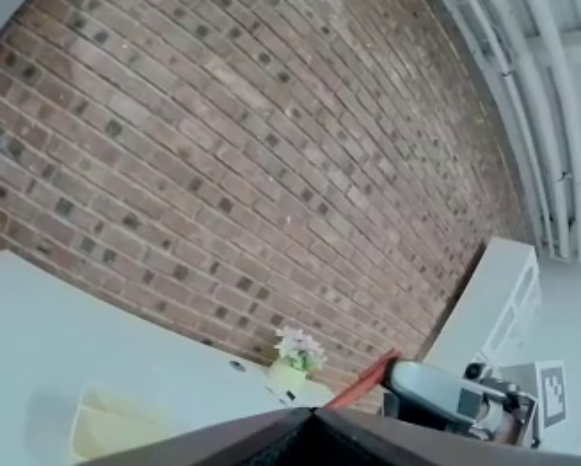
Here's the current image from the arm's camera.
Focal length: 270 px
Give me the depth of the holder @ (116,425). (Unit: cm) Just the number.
22.9

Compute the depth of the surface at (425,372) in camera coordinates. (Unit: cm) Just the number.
16.2

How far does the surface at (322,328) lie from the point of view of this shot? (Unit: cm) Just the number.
98.9

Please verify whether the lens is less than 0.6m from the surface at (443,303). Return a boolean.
False

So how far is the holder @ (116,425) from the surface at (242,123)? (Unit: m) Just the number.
0.740

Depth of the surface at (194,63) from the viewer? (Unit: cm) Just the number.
67.0

